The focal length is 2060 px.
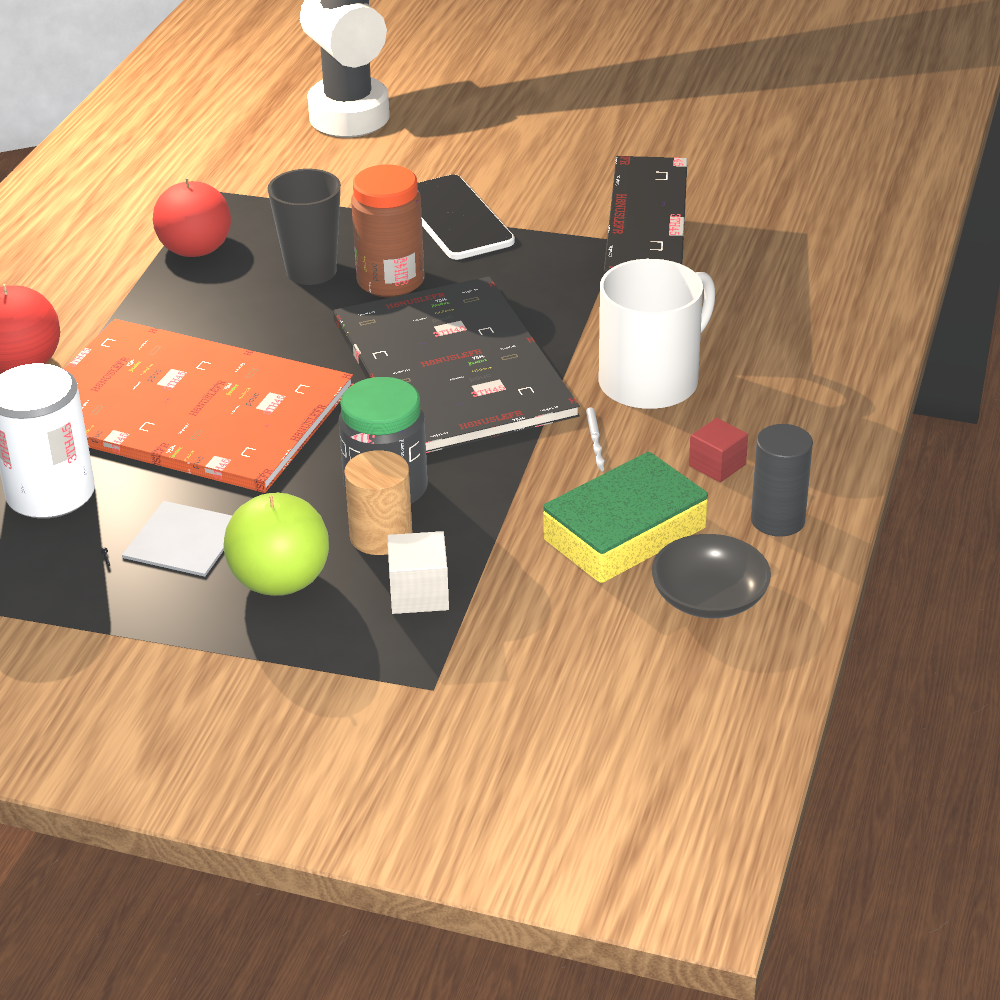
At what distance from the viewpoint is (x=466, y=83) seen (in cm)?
229.9

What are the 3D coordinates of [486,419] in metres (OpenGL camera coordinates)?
(-0.012, 0.070, -1.780)

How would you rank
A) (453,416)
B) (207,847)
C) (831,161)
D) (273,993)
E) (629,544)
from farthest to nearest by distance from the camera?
(273,993) → (831,161) → (453,416) → (629,544) → (207,847)

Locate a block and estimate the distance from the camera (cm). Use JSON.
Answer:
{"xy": [418, 572], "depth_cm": 157.6}

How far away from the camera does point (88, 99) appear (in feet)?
7.495

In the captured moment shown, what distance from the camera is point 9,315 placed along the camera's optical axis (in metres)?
1.816

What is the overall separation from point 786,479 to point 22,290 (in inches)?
27.84

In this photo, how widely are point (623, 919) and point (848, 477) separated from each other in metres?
0.517

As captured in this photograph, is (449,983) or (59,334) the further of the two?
(449,983)

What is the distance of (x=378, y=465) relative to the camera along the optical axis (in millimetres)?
1638

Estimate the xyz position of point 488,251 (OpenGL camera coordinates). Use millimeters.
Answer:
(-11, 243, -2015)

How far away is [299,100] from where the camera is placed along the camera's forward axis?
2274mm

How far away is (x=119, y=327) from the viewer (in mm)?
1903

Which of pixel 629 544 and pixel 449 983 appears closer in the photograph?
pixel 629 544

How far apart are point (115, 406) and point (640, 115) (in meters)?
0.732

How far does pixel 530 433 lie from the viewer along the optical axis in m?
1.782

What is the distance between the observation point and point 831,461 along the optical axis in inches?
68.69

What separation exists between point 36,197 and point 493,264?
0.492 m
